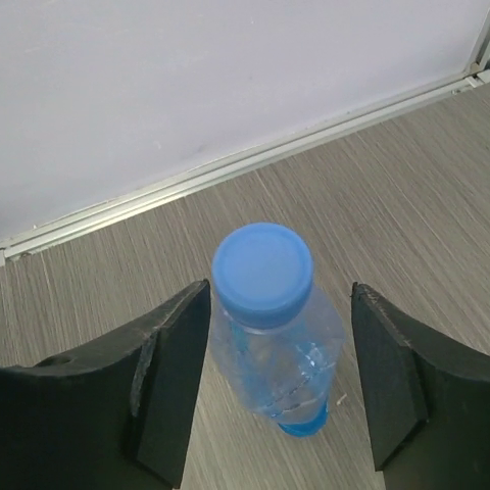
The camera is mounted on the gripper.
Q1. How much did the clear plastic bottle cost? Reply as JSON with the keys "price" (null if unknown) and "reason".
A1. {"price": null, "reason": "The photo doesn't show what the bottle cost, so I can't tell."}

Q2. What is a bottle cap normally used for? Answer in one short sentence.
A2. It closes the bottle so the contents don't spill.

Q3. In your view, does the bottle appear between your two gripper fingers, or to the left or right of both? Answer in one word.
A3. Between

Q4. How far are the pincers' tips from the blue cap at column 262, row 274? Tell me briefly.
A4. 31 mm.

